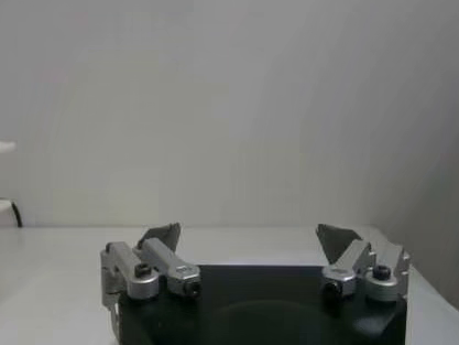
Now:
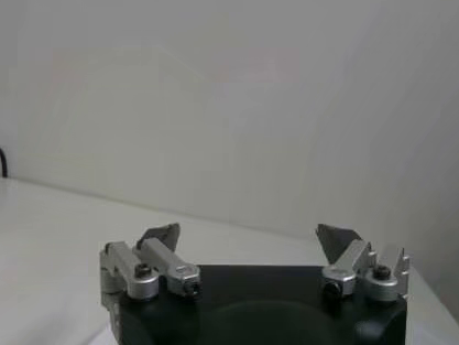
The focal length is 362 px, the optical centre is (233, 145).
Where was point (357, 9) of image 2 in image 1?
[287, 31]
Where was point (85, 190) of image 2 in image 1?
[93, 223]
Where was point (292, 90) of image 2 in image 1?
[250, 105]
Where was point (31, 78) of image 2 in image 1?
[29, 137]
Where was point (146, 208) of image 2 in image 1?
[149, 228]
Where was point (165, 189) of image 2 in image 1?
[162, 207]
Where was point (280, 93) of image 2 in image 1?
[240, 109]
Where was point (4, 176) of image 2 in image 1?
[20, 226]
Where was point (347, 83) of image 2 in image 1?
[292, 90]
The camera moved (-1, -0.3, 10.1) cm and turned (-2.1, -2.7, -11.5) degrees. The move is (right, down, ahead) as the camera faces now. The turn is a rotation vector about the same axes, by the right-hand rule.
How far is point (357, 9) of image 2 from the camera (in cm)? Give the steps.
Match in image 1: (287, 31)
Lens distortion: small
Corrected for the turn = (287, 31) rotated by (2.1, 2.7, 11.5) degrees = (329, 30)
Disparity in x = 329 - 357 = -28 px
Pixels from centre = 329 - 233 = 96 px
Depth = (focal length * move right - pixels from centre * move ahead) / disparity = (362 * (-1) - 96 * 10.1) / (-28) = (-362 - 969.6) / (-28) = -1331.6 / (-28) = 47.6 cm
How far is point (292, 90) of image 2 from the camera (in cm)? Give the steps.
Match in image 1: (250, 105)
Lens distortion: small
Corrected for the turn = (250, 105) rotated by (2.1, 2.7, 11.5) degrees = (276, 97)
Disparity in x = 276 - 292 = -16 px
Pixels from centre = 276 - 233 = 43 px
Depth = (focal length * move right - pixels from centre * move ahead) / disparity = (362 * (-1) - 43 * 10.1) / (-16) = (-362 - 434.3) / (-16) = -796.3 / (-16) = 49.8 cm
